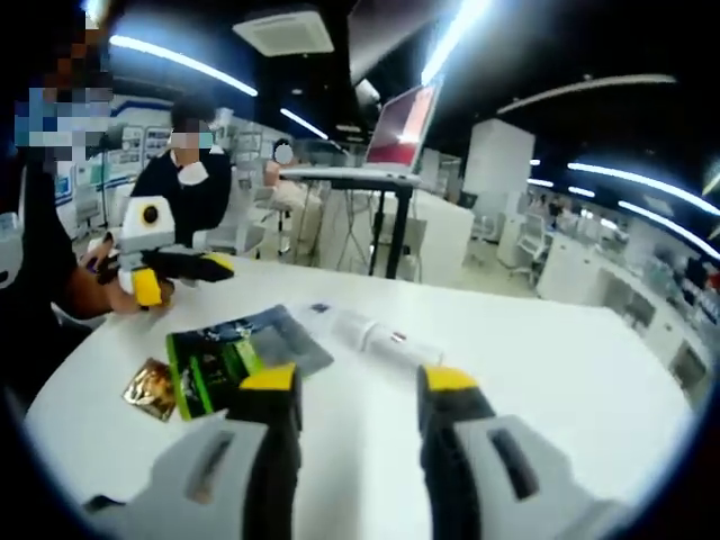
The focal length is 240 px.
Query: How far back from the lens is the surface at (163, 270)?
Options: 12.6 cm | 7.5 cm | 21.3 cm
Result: 21.3 cm
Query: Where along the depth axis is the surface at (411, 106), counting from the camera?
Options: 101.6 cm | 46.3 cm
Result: 46.3 cm
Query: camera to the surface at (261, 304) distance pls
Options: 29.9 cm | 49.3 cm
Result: 29.9 cm
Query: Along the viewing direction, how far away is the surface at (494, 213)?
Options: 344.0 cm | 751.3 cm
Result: 344.0 cm
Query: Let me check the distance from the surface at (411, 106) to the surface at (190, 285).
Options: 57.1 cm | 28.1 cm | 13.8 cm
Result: 57.1 cm
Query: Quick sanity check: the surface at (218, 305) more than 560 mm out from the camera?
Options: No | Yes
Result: No
